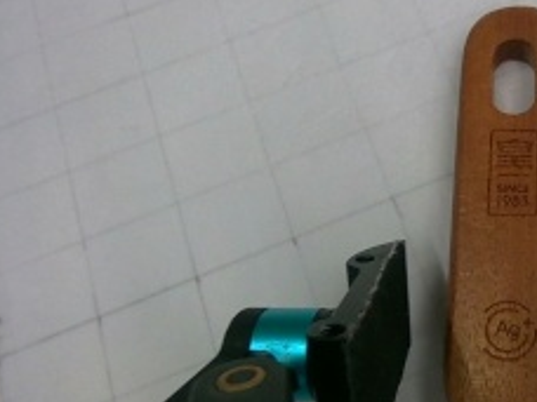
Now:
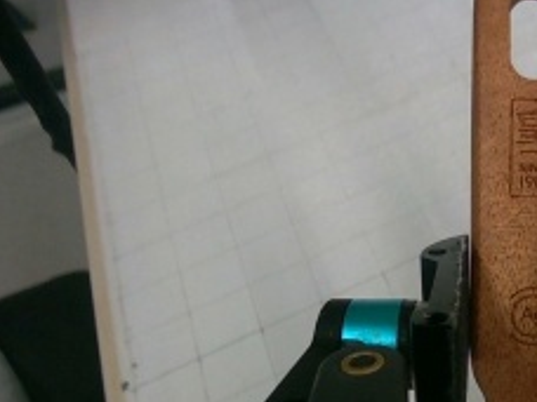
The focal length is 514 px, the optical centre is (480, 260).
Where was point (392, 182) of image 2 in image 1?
[408, 40]
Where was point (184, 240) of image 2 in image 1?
[77, 117]
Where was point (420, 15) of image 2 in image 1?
out of view
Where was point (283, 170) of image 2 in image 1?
[234, 9]
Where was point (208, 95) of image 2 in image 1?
out of view
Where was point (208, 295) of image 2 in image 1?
[113, 210]
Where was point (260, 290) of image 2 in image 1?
[194, 208]
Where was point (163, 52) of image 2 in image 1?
out of view
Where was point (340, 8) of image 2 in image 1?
out of view
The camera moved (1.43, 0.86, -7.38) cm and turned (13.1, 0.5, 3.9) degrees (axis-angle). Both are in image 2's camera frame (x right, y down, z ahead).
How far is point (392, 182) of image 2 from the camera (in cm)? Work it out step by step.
Same point in image 1: (408, 40)
Lens distortion: small
Corrected for the turn = (408, 40) rotated by (-13.1, -0.5, -3.9) degrees = (398, 173)
Shift in y = 173 − 182 = -9 px, too small to triangulate
Depth by eye ≈ 21.3 cm
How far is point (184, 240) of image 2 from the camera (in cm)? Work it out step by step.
Same point in image 1: (77, 117)
Lens distortion: small
Corrected for the turn = (77, 117) rotated by (-13.1, -0.5, -3.9) degrees = (77, 264)
Shift in x = 77 − 184 = -107 px
Pixels from centre = 77 − 480 = -403 px
Depth = (focal length × move right − pixels from centre × move ahead) / shift = (514 × 1.43 − (-403) × (-7.38)) / (-107) = (735.02 − 2974.14) / (-107) = -2239.12 / (-107) = 20.9 cm
